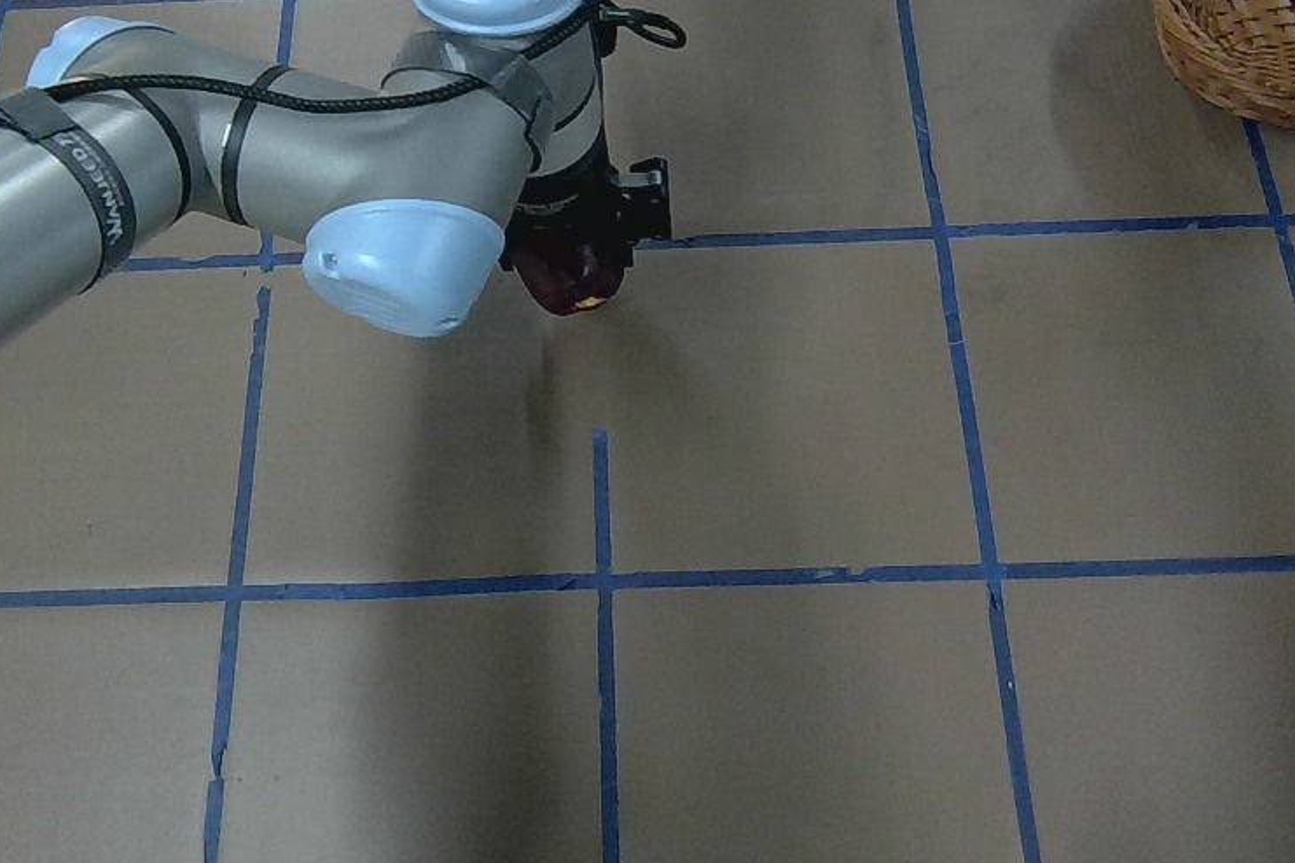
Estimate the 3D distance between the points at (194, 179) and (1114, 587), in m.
0.61
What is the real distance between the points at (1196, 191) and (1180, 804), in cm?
41.1
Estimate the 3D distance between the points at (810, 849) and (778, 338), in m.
0.32
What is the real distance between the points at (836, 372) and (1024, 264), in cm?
16.1
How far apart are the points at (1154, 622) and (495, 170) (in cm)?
52.8
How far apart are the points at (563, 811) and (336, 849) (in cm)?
13.7
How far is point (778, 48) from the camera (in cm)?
94.6
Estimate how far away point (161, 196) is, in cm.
50.2
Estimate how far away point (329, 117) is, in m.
0.52
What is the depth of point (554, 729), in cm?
74.8
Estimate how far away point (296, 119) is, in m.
0.52
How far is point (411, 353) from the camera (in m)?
0.86
